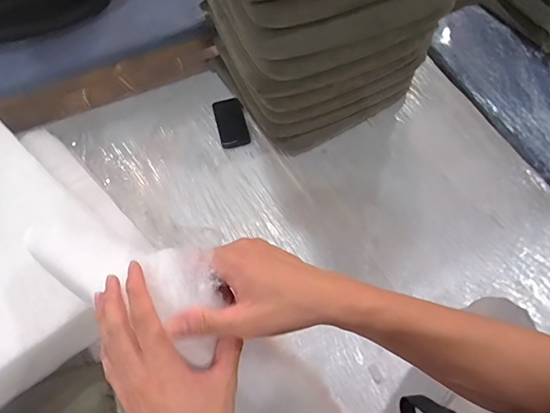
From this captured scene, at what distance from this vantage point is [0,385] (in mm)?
693

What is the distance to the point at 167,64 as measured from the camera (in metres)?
2.057

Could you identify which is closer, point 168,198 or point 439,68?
point 168,198

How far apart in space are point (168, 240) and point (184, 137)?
1.054 ft

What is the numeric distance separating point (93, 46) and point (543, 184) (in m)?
1.278

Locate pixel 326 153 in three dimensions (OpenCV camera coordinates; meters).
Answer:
(0.139, -0.142, 1.119)

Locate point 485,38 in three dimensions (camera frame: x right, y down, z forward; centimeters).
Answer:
(65.0, -51.9, 127.7)

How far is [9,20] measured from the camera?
45.72 inches

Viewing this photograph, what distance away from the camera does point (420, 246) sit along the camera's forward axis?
0.982m

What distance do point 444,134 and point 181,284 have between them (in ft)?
3.208

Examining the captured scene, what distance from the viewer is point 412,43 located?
0.919 metres

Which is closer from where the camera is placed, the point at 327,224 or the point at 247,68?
the point at 247,68

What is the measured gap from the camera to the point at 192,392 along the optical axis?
329 mm

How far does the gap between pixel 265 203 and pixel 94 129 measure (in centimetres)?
53.7

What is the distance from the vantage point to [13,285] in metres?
0.759

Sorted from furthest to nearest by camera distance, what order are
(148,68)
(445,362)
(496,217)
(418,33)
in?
(148,68) > (496,217) > (418,33) > (445,362)

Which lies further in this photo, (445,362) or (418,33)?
(418,33)

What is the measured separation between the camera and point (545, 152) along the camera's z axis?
41.49 inches

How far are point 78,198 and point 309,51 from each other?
59.9 cm

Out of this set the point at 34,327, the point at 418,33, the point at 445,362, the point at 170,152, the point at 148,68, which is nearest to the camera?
the point at 445,362

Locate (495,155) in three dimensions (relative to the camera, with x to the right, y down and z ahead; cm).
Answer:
(57.5, -13.3, 108.3)

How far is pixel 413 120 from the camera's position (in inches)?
44.71

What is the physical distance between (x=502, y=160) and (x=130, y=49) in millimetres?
1077
